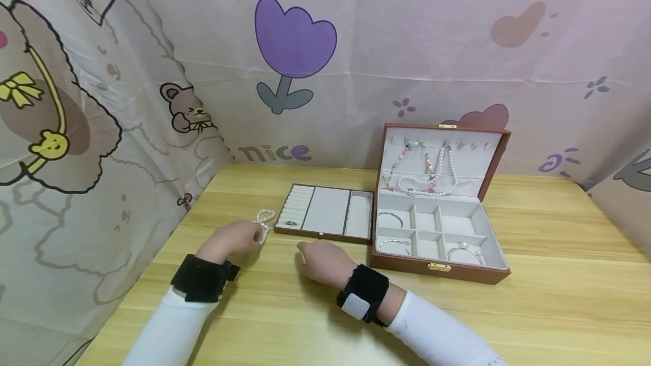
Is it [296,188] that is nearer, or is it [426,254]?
[426,254]

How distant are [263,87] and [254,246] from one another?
1.170ft

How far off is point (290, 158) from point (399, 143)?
0.317m

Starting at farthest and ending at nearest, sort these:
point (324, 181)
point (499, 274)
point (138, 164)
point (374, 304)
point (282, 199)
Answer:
1. point (324, 181)
2. point (282, 199)
3. point (138, 164)
4. point (499, 274)
5. point (374, 304)

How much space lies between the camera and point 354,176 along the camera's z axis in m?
0.670

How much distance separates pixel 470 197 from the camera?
525mm

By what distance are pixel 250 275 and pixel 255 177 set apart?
302mm

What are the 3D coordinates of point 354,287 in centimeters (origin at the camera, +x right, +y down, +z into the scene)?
(3.0, 15.9, 31.8)

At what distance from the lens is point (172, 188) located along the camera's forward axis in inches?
20.44

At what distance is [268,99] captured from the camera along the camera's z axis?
514 millimetres

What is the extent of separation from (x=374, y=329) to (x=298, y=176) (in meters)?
0.420

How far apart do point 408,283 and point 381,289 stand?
0.148 meters

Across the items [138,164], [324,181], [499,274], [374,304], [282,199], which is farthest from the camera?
[324,181]

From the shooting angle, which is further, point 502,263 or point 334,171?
point 334,171

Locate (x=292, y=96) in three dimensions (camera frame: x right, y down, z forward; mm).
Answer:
(-84, -204, 507)

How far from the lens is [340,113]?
0.535 metres

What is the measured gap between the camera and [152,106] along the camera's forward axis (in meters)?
0.463

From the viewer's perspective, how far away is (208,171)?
652 mm

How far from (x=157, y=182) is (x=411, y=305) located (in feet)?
1.750

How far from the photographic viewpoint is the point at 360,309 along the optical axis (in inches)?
12.24

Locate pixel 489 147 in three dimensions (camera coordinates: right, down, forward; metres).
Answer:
(0.318, -0.077, 0.475)

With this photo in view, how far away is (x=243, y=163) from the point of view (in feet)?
2.334

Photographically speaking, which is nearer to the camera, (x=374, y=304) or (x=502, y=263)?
(x=374, y=304)
